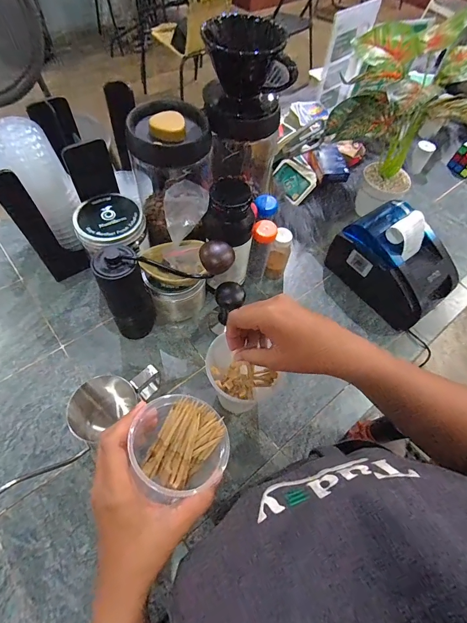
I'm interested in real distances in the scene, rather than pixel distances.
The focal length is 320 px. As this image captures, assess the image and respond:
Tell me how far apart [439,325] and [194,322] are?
408 mm

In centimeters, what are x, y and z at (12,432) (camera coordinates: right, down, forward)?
(-27.5, 15.1, 40.1)

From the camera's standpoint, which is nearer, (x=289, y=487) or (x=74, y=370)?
(x=289, y=487)

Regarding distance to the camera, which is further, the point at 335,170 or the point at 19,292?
the point at 335,170

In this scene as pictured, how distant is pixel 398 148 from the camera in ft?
1.809

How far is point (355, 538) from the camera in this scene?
0.623 feet

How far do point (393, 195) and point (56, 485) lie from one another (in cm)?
67.6

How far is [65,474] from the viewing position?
385 mm

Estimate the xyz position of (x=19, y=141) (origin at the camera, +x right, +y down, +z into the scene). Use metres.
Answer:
(-0.266, -0.212, 0.400)

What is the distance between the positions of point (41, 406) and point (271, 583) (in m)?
0.362

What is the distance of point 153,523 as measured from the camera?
0.255 metres

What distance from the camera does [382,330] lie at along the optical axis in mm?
516

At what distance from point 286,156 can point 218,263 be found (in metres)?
0.397

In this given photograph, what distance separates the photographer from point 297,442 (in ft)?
1.387

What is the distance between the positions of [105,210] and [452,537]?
0.466m

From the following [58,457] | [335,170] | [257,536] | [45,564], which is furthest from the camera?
[335,170]

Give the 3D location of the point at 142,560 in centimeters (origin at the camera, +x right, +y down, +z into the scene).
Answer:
(-7.0, 19.3, 24.9)

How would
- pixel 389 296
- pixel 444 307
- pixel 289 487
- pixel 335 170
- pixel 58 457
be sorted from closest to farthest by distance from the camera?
pixel 289 487 < pixel 58 457 < pixel 389 296 < pixel 444 307 < pixel 335 170

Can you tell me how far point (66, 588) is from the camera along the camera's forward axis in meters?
0.334

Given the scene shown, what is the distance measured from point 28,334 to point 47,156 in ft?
0.815

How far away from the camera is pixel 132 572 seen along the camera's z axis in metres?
0.246

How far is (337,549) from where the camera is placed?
0.189 metres
